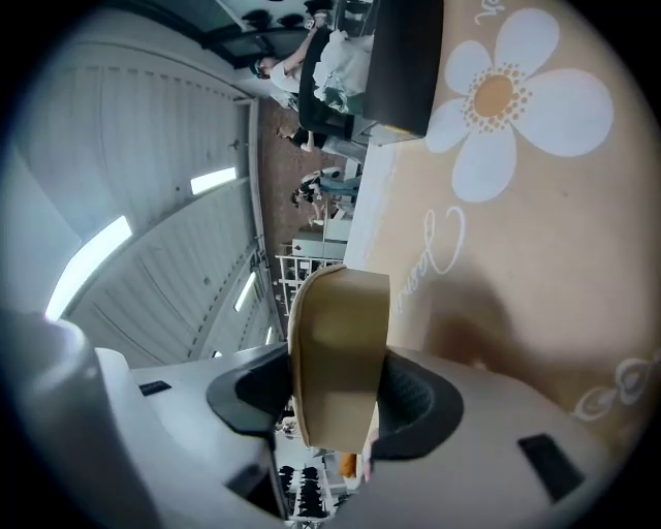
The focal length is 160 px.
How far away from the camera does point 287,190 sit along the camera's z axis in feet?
15.830

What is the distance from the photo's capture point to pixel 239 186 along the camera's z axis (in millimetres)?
4013

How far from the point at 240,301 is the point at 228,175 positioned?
10.703 ft

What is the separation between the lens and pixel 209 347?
111.61 inches

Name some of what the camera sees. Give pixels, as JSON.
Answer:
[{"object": "tan container", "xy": [338, 321]}, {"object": "table", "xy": [537, 239]}]

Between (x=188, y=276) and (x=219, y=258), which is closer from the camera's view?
(x=188, y=276)

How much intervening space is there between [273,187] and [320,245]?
100.31 inches

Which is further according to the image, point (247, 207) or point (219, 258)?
point (247, 207)

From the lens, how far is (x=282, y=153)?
13.427 ft

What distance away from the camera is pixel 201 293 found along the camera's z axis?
289.8 cm

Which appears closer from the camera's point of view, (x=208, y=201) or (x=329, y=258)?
(x=208, y=201)

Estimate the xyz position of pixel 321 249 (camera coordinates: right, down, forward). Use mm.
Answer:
(-431, -621, 5443)

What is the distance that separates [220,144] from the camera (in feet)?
8.699

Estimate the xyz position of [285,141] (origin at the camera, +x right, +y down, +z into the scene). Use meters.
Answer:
(-1.467, -3.825, 3.883)

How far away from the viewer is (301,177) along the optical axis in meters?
4.606

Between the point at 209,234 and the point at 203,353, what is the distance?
105.84 inches

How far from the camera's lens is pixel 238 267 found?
452.6 centimetres

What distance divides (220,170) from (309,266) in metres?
4.241
